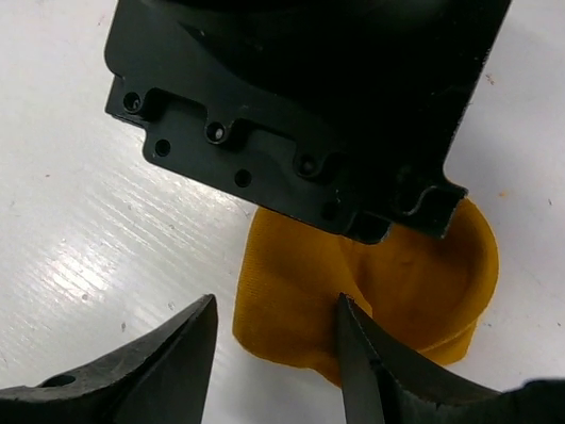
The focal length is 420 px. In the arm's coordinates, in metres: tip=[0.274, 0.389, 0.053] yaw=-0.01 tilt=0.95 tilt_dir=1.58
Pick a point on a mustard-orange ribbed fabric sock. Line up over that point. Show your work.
Mustard-orange ribbed fabric sock: pixel (426, 288)
Spot straight below the gripper: (276, 304)
Offset right in the picture ≈ 0.060 m
Offset up in the picture ≈ 0.007 m
Picture right, in the arm's axes = (cos(yaw), sin(yaw)) = (cos(-0.01), sin(-0.01)) = (1.000, -0.010)
Picture up, in the arm's axes = (-sin(yaw), cos(yaw)) = (0.010, 1.000)
Move = offset right × picture right + offset up × picture up = 0.060 × (1.000, -0.010) + 0.007 × (0.010, 1.000) = (0.060, 0.006) m
New position = tip + move = (0.274, 0.389) + (0.060, 0.006) = (0.334, 0.395) m
Distance to move = √(0.060² + 0.006²) = 0.060 m
Already lined up (within 0.02 m)? 0.060 ≥ 0.02, so no
